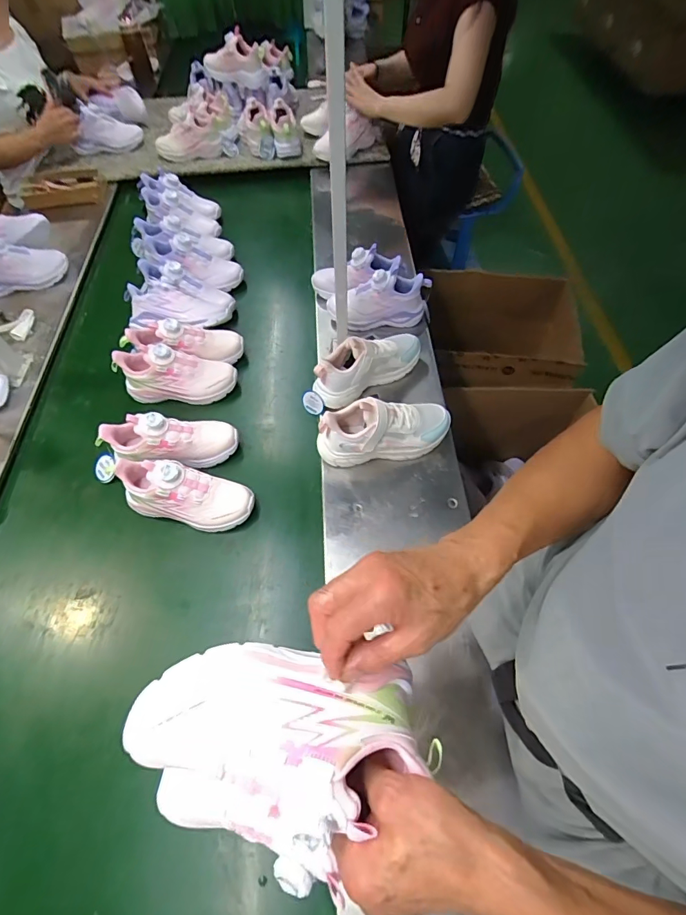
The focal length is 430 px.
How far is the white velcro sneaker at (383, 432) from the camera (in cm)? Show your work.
Opposite edges: (316, 438), (451, 420)
Actual size across the line of sight ≈ 22.9 cm
Apparent size = √((451 - 316)² + (438 - 420)²) = 136 px
Distance = focal length · actual size / apparent size = 430 · 22.9 / 136 = 72.4 cm
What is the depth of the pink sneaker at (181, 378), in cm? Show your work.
Opposite edges: (114, 366), (236, 369)
Actual size across the line of sight ≈ 23.6 cm
Apparent size = √((236 - 114)² + (369 - 366)²) = 122 px
Distance = focal length · actual size / apparent size = 430 · 23.6 / 122 = 83.2 cm
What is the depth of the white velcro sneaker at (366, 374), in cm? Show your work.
Opposite edges: (313, 389), (418, 338)
Actual size across the line of sight ≈ 21.8 cm
Apparent size = √((418 - 313)² + (389 - 338)²) = 117 px
Distance = focal length · actual size / apparent size = 430 · 21.8 / 117 = 80.1 cm
